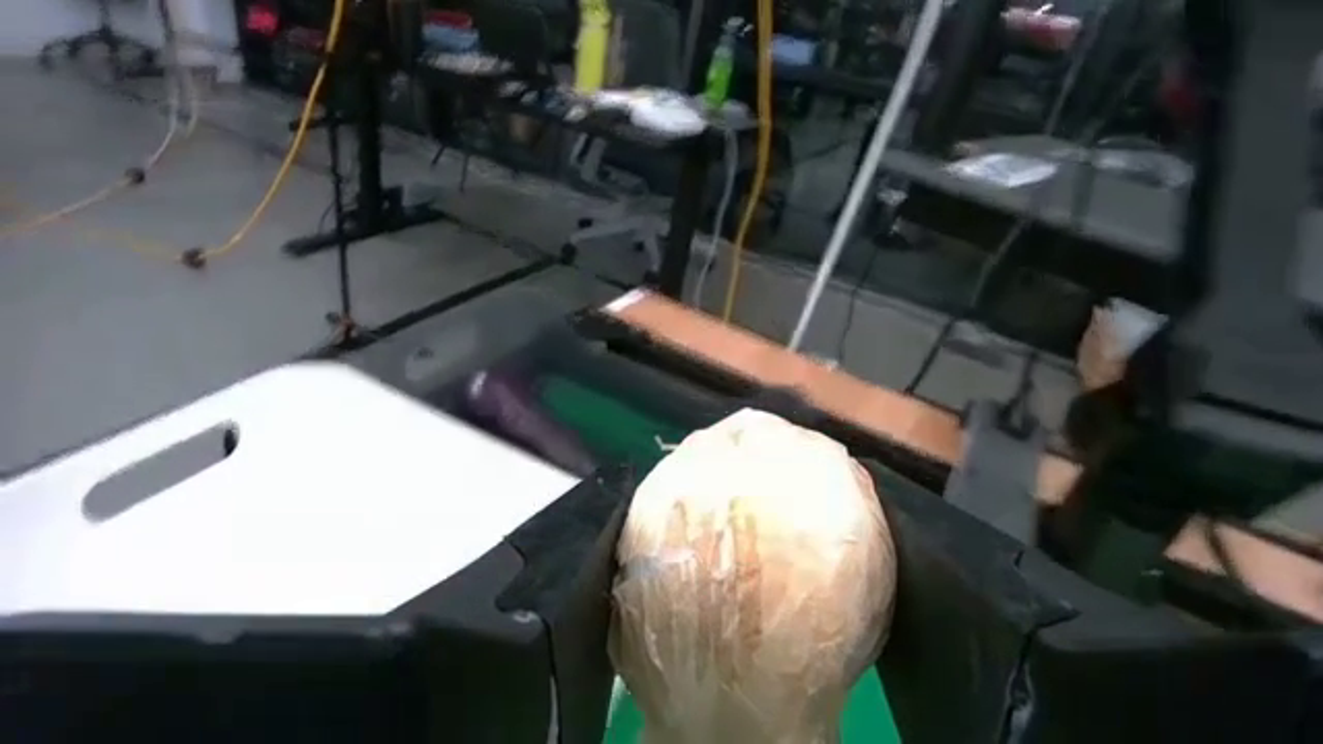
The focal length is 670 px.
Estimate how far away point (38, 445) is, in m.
1.402
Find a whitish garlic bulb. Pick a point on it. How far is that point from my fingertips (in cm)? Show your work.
Where the fingertips would meet: at (730, 495), depth ≈ 11.0 cm
Whitish garlic bulb: at (755, 550), depth ≈ 7.9 cm
Ahead = object depth - fingertip depth = 7.9 - 11.0 = -3.1 cm
Right of the fingertips ≈ 0.0 cm
Down from the fingertips ≈ 0.1 cm
Distance = √(ahead² + right² + down²) = √((-3.1)² + 0.0² + 0.1²) = 3.1 cm
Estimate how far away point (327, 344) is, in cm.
190.2
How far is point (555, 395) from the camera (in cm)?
43.7
